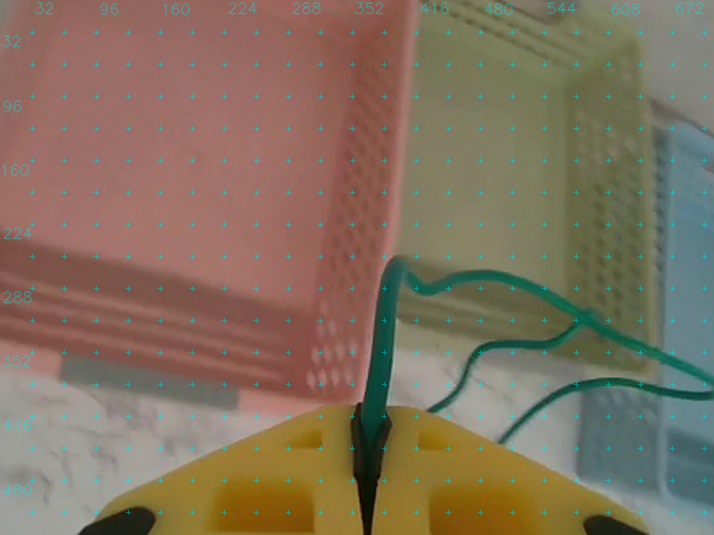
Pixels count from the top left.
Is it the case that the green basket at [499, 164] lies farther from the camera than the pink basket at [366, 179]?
Yes
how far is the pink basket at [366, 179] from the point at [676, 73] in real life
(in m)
Approx. 0.354 metres
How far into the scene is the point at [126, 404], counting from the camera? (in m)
Approx. 0.360 metres
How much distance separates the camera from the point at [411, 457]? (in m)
Approx. 0.076 metres
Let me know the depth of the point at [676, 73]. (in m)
Approx. 0.572 metres
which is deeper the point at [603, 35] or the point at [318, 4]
The point at [603, 35]
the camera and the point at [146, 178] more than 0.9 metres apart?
No
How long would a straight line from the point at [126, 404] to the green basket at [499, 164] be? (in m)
Approx. 0.328 metres
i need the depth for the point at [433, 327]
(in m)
Approx. 0.456 metres
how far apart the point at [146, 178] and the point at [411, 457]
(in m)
Approx. 0.347 metres
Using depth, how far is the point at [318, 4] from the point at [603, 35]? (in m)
Approx. 0.238 metres
